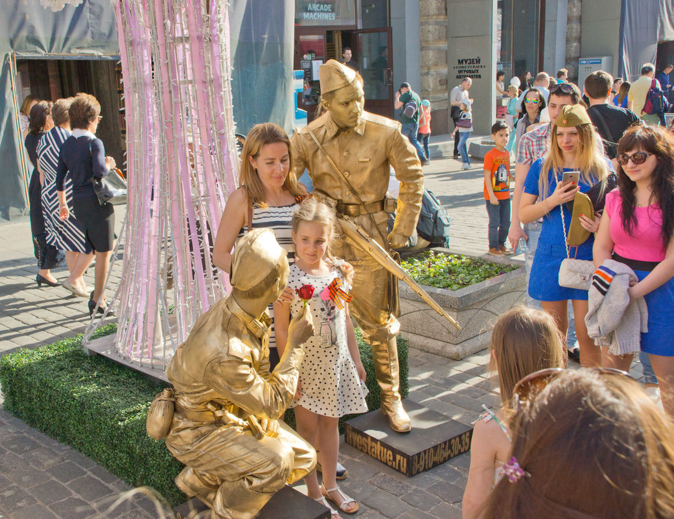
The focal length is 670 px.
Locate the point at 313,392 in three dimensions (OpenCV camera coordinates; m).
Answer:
(-0.11, 0.60, 2.99)

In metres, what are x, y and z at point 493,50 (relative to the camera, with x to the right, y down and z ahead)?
(3.92, -5.23, 16.78)

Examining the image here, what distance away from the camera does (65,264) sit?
305 inches

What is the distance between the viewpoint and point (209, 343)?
2.33 meters

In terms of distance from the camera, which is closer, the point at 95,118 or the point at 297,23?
the point at 95,118

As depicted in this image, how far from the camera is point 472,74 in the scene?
17.0 m

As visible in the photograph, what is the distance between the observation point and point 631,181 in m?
3.26

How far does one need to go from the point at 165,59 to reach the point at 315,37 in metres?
13.5

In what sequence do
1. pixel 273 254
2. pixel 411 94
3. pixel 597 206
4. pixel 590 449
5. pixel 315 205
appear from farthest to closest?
1. pixel 411 94
2. pixel 597 206
3. pixel 315 205
4. pixel 273 254
5. pixel 590 449

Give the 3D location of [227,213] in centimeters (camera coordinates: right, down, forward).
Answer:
(-51, -21, 308)

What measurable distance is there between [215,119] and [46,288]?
4.05 m

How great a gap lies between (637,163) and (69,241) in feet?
15.9

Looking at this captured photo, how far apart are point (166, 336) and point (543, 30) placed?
1917 centimetres

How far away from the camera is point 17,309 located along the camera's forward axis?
6.09 metres

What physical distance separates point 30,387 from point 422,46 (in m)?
14.9

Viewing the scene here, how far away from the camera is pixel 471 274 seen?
534cm

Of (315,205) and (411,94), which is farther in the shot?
(411,94)

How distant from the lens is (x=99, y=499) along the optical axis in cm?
317

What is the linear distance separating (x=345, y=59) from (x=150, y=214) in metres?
11.9

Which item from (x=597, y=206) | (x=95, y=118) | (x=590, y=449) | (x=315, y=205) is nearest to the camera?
(x=590, y=449)

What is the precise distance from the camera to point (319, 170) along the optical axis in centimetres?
347

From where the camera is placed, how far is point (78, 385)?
3.65m
